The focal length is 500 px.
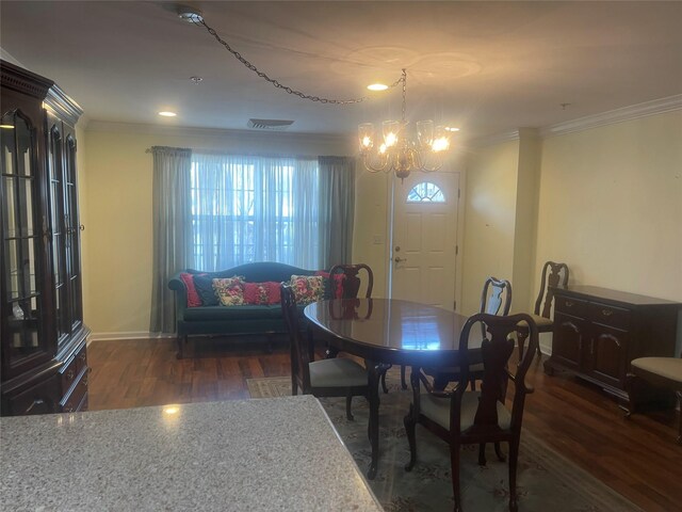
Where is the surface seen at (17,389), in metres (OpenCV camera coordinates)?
(-1.35, 0.56, 2.07)

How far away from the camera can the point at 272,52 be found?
2.82 meters

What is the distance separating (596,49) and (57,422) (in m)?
2.98

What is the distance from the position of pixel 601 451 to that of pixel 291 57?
3043mm

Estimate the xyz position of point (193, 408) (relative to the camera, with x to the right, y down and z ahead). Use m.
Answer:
(-0.40, 0.41, 1.35)

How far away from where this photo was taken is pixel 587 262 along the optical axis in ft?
15.5

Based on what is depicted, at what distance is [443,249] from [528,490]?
13.4ft

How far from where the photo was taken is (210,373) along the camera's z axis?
4.46m

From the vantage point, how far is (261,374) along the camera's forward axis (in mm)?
4465

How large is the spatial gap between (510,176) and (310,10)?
3.87 metres

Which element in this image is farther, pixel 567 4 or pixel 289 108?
pixel 289 108

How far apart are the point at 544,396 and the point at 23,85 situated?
3.98 m

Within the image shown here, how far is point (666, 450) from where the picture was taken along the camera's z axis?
311 cm

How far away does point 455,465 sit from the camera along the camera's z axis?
7.86 feet

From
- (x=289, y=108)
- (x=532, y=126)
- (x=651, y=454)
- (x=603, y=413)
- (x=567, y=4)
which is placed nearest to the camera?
(x=567, y=4)

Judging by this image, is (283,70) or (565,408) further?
(565,408)

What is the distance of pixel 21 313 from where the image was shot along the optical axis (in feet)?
7.10

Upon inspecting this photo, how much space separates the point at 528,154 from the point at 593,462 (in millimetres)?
3388

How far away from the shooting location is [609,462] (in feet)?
9.65

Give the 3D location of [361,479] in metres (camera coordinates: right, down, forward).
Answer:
(0.04, 0.46, 1.03)

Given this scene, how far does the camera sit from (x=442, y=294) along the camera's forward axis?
6.54m

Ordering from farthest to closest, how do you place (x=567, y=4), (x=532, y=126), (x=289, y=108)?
(x=532, y=126)
(x=289, y=108)
(x=567, y=4)

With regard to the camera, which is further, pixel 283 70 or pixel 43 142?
pixel 283 70
